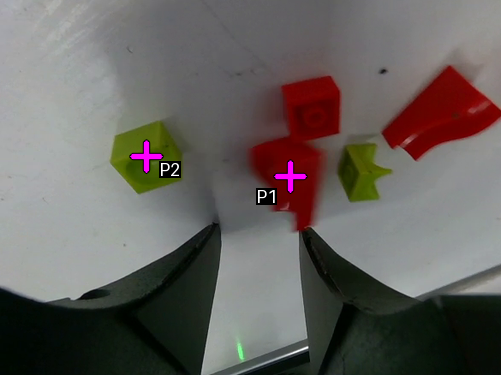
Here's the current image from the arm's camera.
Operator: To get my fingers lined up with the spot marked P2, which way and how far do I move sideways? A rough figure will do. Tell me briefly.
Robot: Just about 0.03 m to the left.
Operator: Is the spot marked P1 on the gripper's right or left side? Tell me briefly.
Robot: Right, that's it.
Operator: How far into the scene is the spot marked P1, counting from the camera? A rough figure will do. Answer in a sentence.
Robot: That's 0.11 m.
